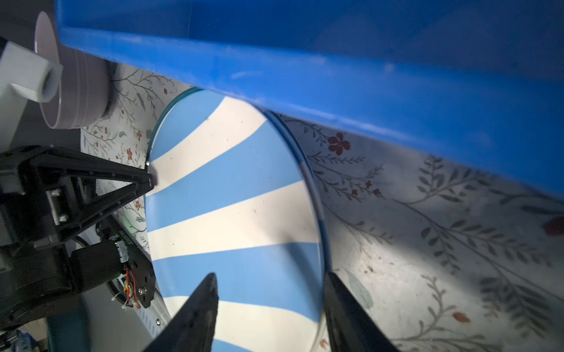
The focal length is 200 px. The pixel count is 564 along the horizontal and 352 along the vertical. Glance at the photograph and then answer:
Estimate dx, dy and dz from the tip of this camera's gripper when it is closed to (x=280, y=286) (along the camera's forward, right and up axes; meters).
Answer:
(0.019, 0.006, -0.012)

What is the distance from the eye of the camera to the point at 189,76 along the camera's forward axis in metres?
0.063

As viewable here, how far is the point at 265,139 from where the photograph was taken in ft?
0.360

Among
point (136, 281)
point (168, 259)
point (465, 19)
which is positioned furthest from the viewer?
point (136, 281)

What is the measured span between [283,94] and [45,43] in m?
0.491

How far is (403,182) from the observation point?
0.380 feet

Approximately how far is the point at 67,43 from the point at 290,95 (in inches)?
7.03

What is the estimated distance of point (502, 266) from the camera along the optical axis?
0.316ft

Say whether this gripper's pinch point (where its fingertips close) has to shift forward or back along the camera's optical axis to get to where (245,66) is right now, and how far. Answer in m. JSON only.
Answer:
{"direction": "back", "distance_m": 0.044}

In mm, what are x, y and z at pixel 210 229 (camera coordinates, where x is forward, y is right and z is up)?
(156, -48, -43)

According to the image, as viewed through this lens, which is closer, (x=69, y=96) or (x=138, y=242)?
(x=69, y=96)

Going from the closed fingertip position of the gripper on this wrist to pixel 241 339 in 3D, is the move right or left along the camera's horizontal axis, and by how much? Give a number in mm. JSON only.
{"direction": "left", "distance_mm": 20}

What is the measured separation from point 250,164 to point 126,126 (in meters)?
0.298

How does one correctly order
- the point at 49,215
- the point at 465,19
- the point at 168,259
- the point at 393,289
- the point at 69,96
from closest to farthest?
the point at 465,19
the point at 393,289
the point at 49,215
the point at 168,259
the point at 69,96

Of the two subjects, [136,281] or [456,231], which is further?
[136,281]

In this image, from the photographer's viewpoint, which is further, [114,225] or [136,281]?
[114,225]

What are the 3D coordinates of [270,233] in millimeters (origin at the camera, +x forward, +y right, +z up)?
(117, -1, -34)

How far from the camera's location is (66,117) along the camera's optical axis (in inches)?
11.25

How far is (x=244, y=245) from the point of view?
132 mm

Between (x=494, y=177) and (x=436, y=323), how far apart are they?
0.082 meters

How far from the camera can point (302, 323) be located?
103 millimetres

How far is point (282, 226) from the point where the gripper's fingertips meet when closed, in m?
0.028

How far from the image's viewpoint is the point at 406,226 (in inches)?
4.60

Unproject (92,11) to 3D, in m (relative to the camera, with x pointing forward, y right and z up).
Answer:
(0.143, -0.129, 0.109)

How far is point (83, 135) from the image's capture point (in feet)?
1.428

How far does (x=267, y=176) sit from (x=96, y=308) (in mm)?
653

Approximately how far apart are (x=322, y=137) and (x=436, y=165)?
0.217 feet
